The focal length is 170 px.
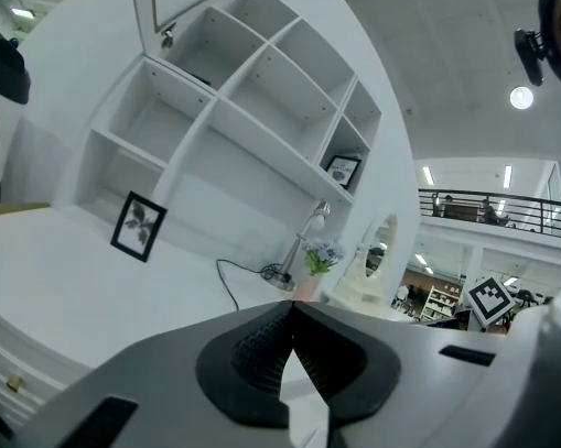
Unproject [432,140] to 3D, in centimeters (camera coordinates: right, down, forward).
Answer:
(405.5, -224.1, 315.4)

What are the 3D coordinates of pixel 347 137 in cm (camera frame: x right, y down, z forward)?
(33.3, -43.7, 73.3)

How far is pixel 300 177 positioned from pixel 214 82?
573mm

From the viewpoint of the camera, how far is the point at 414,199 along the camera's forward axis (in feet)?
5.464

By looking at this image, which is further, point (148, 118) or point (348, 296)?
point (348, 296)

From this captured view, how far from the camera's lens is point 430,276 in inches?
145.87

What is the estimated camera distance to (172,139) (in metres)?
0.542

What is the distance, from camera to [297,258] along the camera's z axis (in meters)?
0.766

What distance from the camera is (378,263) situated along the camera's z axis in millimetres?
1445

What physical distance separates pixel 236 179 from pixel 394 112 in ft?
5.359

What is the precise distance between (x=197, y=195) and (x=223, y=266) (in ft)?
1.010

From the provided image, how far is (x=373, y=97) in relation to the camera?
71.4 centimetres

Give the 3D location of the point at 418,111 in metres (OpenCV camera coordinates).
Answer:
(3.584, -2.954, 3.023)

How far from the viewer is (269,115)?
70.8 cm

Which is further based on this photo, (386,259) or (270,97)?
(386,259)

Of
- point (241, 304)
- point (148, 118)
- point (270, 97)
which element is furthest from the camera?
point (270, 97)

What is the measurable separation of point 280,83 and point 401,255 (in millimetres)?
2038

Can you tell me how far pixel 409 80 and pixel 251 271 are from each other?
512.7 cm

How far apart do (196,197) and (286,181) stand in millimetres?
424

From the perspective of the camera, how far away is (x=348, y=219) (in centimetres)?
73.2

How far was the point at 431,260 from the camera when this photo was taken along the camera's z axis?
358.6 centimetres

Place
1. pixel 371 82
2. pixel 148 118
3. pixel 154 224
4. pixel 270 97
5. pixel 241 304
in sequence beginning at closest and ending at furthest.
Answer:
pixel 154 224
pixel 241 304
pixel 148 118
pixel 270 97
pixel 371 82

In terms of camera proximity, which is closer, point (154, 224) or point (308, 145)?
point (154, 224)
